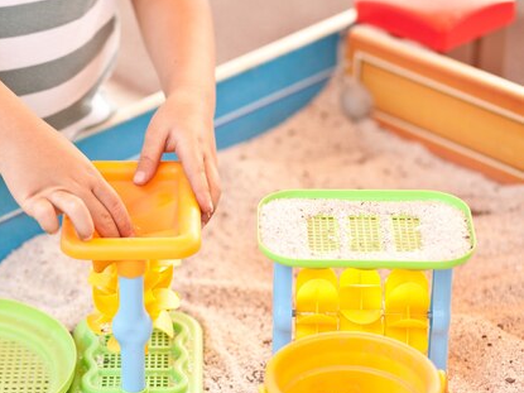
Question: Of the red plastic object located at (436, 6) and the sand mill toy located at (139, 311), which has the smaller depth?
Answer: In the depth comparison of the red plastic object located at (436, 6) and the sand mill toy located at (139, 311), the closer one is the sand mill toy.

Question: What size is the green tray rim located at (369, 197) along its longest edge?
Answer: Based on the photo, the length of the green tray rim located at (369, 197) is estimated at 0.7 ft.

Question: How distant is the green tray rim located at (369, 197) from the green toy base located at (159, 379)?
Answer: Measured point to point, the green toy base located at (159, 379) and the green tray rim located at (369, 197) are 0.9 ft apart.

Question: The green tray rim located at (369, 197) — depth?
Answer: The depth of the green tray rim located at (369, 197) is 5.8 ft.

